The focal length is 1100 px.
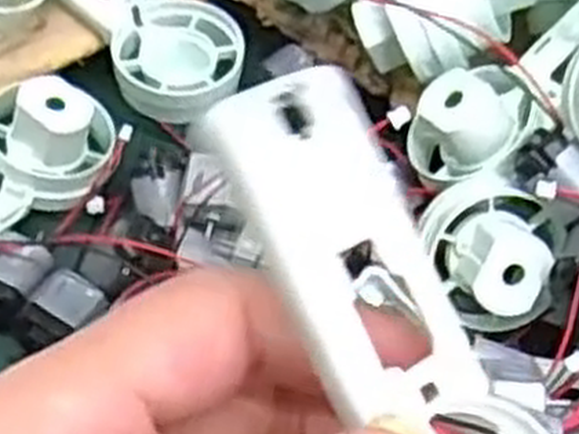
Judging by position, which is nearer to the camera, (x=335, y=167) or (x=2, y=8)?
(x=335, y=167)

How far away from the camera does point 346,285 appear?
0.527ft

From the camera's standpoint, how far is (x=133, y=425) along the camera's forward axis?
158 mm

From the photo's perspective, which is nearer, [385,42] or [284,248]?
[284,248]

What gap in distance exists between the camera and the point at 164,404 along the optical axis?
0.162 metres

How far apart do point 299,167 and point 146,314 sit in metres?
0.032

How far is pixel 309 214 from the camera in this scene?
16.1 cm

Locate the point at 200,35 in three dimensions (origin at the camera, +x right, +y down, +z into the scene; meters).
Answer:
(-0.028, -0.057, 0.352)

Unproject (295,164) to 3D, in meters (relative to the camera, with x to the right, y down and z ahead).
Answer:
(0.001, -0.008, 0.162)

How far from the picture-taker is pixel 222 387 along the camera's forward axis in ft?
0.550

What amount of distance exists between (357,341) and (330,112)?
0.114 ft

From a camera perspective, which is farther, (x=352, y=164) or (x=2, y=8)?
(x=2, y=8)

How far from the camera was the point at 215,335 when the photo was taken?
0.166 metres

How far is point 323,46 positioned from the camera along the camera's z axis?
0.353 metres

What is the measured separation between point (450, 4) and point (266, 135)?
0.538ft

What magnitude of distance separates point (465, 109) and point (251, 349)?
14.6 centimetres

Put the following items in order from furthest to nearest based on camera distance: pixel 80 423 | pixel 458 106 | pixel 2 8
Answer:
pixel 2 8 > pixel 458 106 > pixel 80 423

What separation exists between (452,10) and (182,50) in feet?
0.290

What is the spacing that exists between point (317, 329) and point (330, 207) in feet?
0.061

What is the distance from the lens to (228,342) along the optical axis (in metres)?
0.167

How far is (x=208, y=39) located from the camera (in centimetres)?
35.2

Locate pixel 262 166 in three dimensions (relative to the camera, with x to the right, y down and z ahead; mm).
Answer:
(-4, -7, 160)

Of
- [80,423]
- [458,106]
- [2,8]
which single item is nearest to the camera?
[80,423]
